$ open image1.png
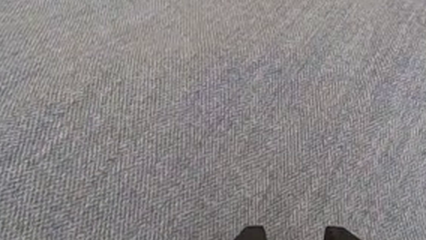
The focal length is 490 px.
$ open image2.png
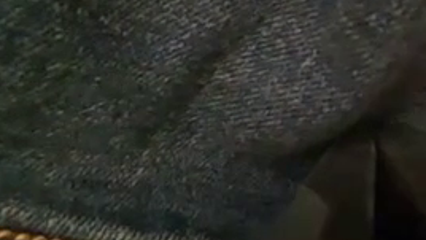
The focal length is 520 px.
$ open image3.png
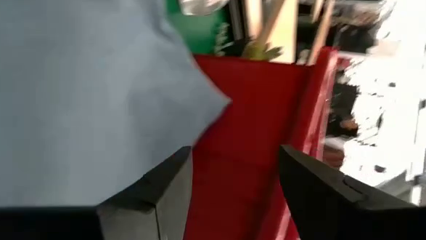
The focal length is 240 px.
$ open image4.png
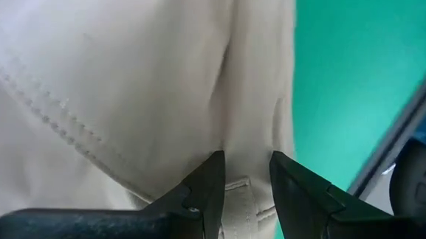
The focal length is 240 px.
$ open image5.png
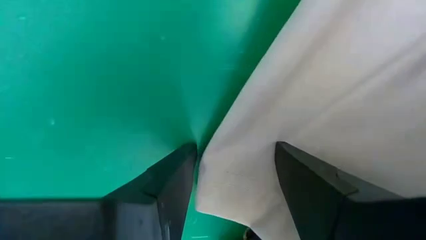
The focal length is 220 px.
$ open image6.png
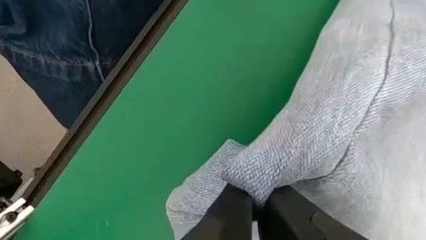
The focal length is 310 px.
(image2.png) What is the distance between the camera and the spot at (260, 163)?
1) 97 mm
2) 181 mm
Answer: 1
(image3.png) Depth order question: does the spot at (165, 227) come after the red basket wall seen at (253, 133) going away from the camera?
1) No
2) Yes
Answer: 1
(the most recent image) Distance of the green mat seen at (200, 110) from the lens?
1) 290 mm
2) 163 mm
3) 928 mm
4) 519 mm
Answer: 1
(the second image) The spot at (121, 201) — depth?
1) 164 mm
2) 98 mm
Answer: 2
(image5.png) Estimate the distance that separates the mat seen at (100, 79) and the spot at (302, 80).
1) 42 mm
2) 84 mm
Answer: 2
